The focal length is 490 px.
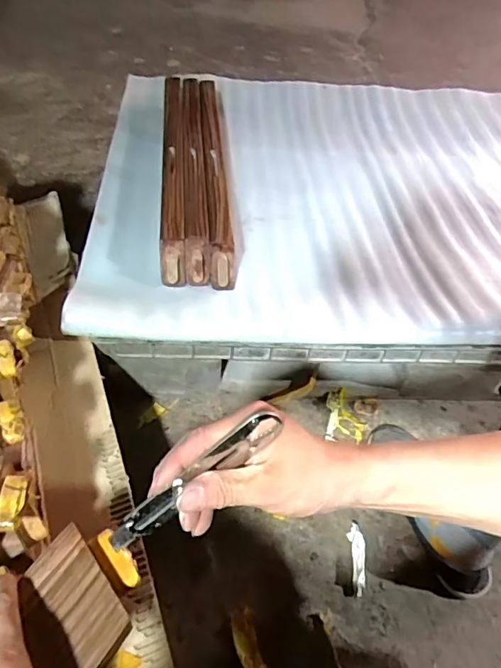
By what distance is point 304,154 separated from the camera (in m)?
1.172

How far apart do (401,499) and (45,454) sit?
0.448 metres

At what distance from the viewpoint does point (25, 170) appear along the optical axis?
55.12 inches

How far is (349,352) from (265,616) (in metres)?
0.393

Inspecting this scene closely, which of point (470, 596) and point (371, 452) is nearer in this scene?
point (371, 452)

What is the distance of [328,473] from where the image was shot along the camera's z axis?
0.328 m

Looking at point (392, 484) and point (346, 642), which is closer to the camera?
point (392, 484)

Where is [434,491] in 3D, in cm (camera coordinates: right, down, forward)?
(12.5, 10.6, 33.4)

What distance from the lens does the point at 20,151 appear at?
56.38 inches

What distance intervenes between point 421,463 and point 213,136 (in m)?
0.906

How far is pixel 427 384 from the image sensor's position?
0.872m

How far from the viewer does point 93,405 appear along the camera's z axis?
26.12 inches

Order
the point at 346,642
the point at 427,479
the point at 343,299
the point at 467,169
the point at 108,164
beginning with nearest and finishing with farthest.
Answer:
the point at 427,479 < the point at 346,642 < the point at 343,299 < the point at 108,164 < the point at 467,169

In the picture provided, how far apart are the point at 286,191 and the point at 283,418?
0.825 meters

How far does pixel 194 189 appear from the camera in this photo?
905 millimetres

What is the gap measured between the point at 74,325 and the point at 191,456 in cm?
45.0

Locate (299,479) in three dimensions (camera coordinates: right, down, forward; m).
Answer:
(0.031, 0.094, 0.319)

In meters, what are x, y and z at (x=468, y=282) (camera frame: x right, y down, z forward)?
(0.375, -0.088, 0.847)

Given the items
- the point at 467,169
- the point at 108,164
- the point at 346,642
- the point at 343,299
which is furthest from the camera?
the point at 467,169

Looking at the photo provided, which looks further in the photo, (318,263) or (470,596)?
(318,263)

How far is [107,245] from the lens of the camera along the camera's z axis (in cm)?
87.3

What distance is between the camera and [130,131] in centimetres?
125.8

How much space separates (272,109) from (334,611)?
1.141 metres
